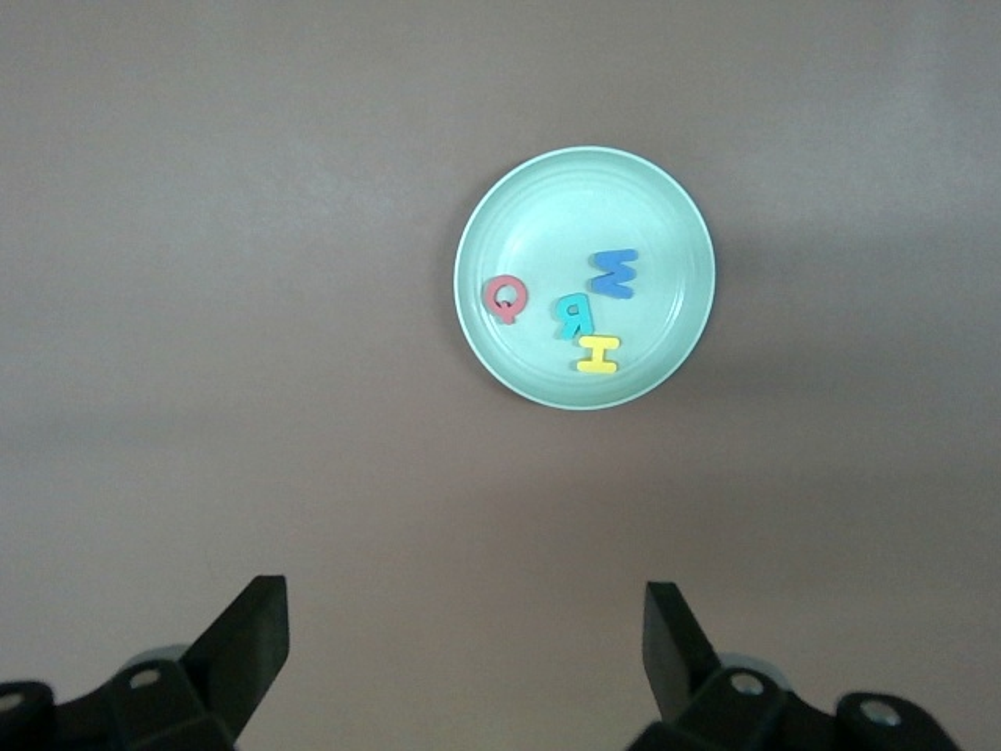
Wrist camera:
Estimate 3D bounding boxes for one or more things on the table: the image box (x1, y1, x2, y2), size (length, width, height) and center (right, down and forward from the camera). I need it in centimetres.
- turquoise plate: [454, 147, 715, 410], [19.5, 19.3, 2.3], [6.5, -7.2, 47.8] cm

